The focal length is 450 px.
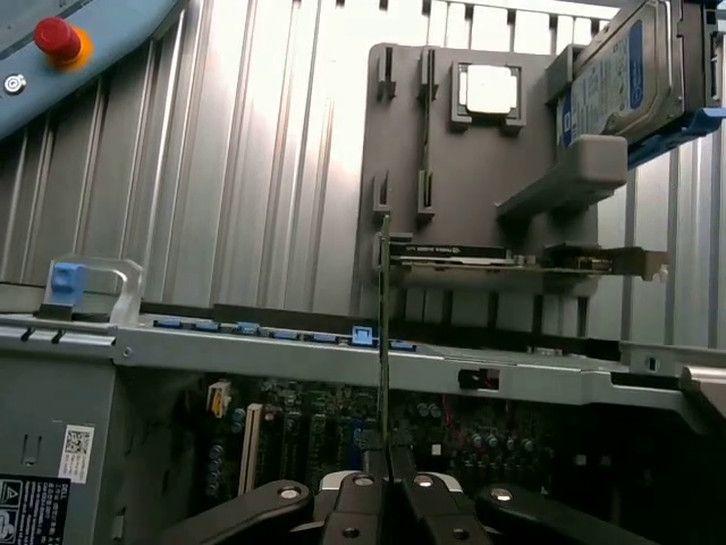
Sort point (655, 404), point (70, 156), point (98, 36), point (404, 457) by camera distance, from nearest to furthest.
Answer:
1. point (404, 457)
2. point (655, 404)
3. point (98, 36)
4. point (70, 156)

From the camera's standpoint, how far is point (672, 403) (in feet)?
0.760

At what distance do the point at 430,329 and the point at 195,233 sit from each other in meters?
0.218

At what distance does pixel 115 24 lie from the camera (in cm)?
35.4

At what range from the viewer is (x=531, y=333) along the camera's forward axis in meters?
0.382

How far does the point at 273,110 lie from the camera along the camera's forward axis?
39.5 cm

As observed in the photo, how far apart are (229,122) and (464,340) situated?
278mm

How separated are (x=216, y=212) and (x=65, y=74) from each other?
15.6 cm

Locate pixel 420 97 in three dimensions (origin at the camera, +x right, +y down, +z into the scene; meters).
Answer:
(0.051, -0.158, 0.388)

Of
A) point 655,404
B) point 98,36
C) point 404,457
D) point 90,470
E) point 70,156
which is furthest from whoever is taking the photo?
point 70,156

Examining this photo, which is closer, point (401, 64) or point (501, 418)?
point (501, 418)

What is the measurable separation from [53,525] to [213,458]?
144 mm

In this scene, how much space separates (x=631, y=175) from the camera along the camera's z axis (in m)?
0.404

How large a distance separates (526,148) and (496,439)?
248mm

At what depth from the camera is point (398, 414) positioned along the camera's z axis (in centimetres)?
35.9

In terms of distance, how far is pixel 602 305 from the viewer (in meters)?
0.392

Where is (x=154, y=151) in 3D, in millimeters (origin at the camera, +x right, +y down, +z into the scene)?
(-181, -110, 387)

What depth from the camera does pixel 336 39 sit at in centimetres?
40.5

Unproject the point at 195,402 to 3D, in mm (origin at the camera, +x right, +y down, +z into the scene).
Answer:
(-115, 86, 308)

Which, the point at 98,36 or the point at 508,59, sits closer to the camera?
the point at 98,36

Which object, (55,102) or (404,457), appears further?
(55,102)

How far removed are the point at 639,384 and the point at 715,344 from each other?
23.1 cm

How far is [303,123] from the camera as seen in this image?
39.5 cm
